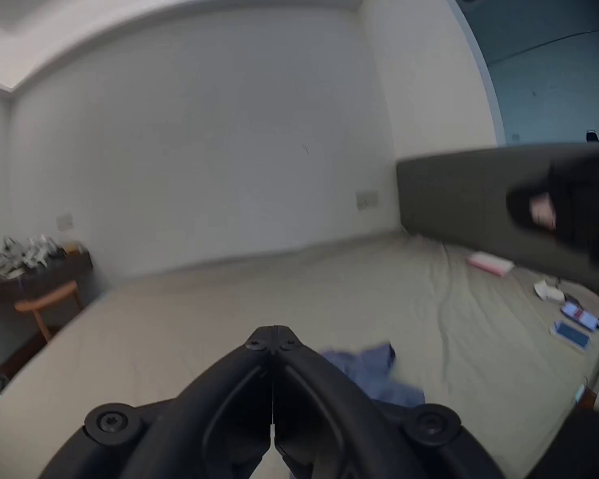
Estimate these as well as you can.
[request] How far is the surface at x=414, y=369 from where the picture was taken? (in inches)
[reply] 17.3 in
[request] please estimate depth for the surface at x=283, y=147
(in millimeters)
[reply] 1353 mm
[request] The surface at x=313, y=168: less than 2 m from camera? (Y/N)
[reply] Y
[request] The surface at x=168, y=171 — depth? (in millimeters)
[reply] 1215 mm
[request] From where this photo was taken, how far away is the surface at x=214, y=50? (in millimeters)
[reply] 1112 mm
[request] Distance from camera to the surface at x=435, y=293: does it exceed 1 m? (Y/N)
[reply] N
